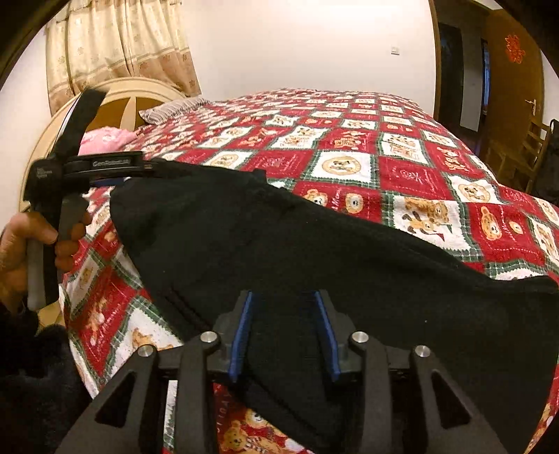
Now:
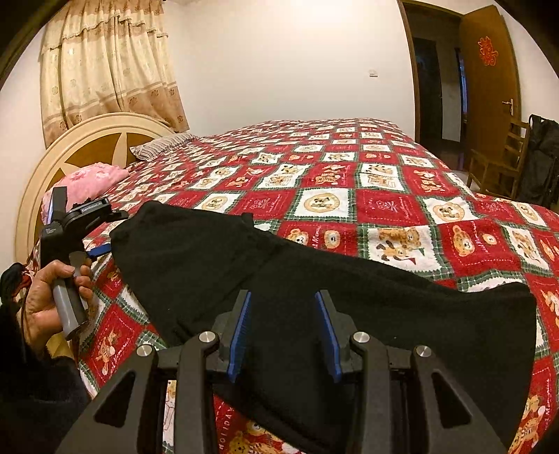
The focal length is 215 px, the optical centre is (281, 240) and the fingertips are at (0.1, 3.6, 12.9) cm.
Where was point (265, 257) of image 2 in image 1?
[276, 216]
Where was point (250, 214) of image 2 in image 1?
[263, 171]
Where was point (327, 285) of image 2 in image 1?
[348, 250]
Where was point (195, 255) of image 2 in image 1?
[198, 213]
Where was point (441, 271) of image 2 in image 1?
[470, 252]
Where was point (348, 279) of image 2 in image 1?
[372, 246]
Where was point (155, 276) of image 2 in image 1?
[154, 237]
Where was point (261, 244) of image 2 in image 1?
[274, 201]
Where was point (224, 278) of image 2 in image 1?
[229, 236]
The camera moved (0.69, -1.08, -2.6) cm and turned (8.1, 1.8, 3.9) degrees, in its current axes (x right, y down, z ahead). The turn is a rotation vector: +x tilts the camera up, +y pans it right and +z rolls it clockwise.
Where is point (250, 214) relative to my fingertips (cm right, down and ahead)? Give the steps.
Match in image 1: (263, 171)
Lens distortion: too large to triangulate
Depth ≈ 27.4 cm
Right of the camera = (x - centre x) · depth / focal length = (250 - 281) · 27.4 / 215 = -4.0 cm
Down from the camera = (y - centre y) · depth / focal length = (214 - 240) · 27.4 / 215 = -3.3 cm
From the fingertips = (right, down, depth) - fingertips = (-4.0, -3.3, 27.4) - (0.1, 3.6, 12.9) = (-4.1, -6.9, 14.5) cm
Between the fingers? no
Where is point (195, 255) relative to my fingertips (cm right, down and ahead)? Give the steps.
Match in image 1: (198, 213)
Lens distortion: small
Without the rotation = (198, 213) rotated by (-8.1, -1.8, -3.9) degrees = (190, 249)
Disparity in y = 249 - 255 = -6 px, too small to triangulate
Depth ≈ 22.7 cm
Right of the camera ≈ -9.7 cm
Down from the camera ≈ 1.6 cm
From the fingertips = (right, down, depth) - fingertips = (-9.7, 1.6, 22.7) - (0.1, 3.6, 12.9) = (-9.8, -2.0, 9.8) cm
Between the fingers? no
